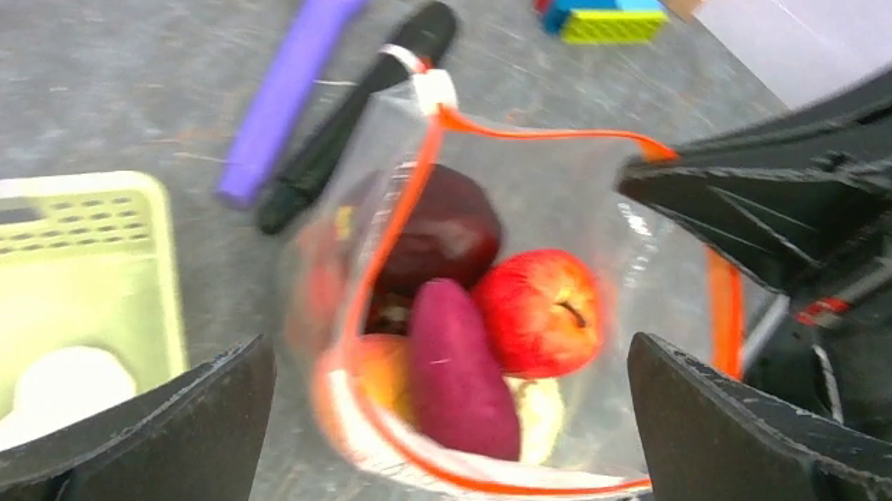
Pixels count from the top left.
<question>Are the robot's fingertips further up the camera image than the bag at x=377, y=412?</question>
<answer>Yes.</answer>
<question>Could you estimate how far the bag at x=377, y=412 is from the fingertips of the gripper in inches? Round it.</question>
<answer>4 in.</answer>
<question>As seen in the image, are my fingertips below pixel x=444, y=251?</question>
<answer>Yes.</answer>
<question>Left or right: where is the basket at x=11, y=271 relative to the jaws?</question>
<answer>Left.</answer>
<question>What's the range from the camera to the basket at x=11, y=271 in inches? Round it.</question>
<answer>15 in.</answer>
